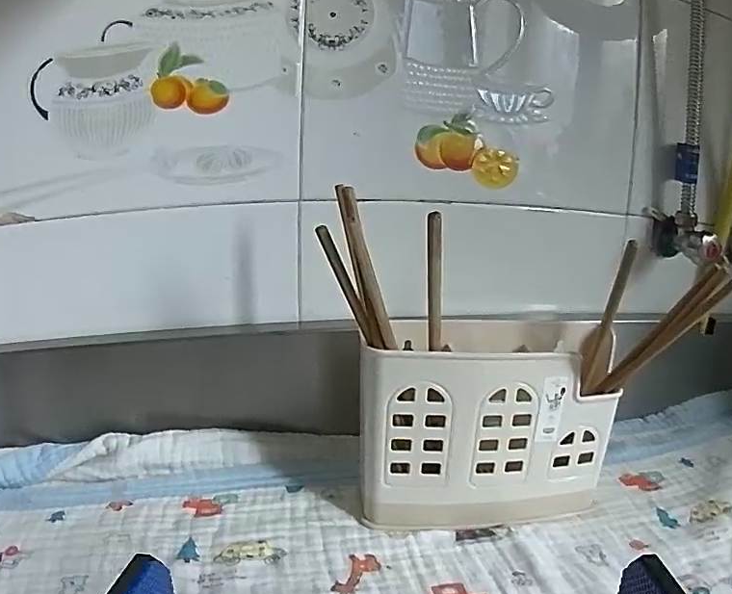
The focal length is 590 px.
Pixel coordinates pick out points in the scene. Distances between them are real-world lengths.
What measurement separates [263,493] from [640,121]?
0.508 m

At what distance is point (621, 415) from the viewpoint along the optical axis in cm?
60.1

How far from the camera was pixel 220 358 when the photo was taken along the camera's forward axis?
19.48 inches

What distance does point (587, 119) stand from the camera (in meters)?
0.538

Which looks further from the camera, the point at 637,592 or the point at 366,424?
the point at 366,424

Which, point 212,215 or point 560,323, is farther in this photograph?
point 212,215

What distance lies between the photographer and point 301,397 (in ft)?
1.698

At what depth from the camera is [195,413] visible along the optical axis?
50.1 cm

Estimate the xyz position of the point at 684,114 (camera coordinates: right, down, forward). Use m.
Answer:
(0.335, -0.211, 0.556)

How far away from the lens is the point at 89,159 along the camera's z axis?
1.487ft

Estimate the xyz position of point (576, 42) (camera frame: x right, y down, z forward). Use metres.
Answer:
(0.197, -0.254, 0.515)

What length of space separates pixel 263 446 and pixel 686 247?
45.1cm

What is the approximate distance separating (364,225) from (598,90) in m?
0.269

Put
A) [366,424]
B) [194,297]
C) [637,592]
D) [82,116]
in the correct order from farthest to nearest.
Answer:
1. [194,297]
2. [82,116]
3. [366,424]
4. [637,592]

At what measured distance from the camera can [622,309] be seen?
23.72 inches

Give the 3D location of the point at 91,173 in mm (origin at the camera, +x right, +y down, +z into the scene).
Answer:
(-229, -111, 457)

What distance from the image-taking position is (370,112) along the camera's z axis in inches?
19.55

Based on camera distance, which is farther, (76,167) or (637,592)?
(76,167)

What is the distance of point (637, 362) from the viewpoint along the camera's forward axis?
386 millimetres

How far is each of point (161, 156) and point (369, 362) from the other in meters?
0.251

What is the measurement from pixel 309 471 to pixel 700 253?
0.428m

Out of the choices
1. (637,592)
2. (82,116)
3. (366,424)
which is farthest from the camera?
(82,116)

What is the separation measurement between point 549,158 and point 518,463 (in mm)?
294
